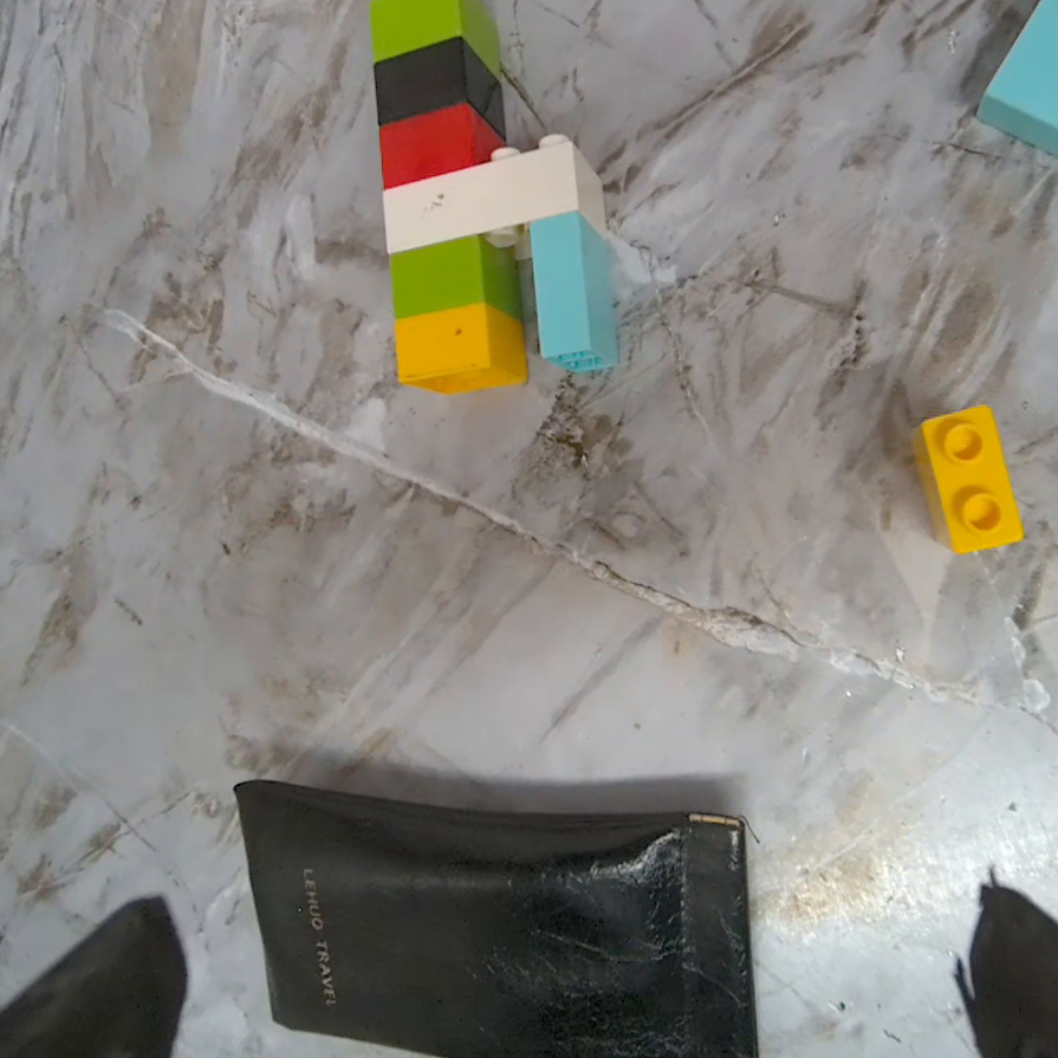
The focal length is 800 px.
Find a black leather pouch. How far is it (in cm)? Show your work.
Location: (534, 945)
Endpoints: (261, 932), (749, 969)
Apparent span = √((749 − 261)² + (969 − 932)²) = 489 px
True span ≈ 16.8 cm
Depth = focal length × true span / apparent span = 800 × 16.8 / 489 = 27.5 cm
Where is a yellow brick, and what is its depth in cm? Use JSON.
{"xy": [960, 447], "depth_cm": 19.6}
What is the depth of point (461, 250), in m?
0.247
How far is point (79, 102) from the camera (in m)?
0.338
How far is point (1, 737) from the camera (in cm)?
35.1
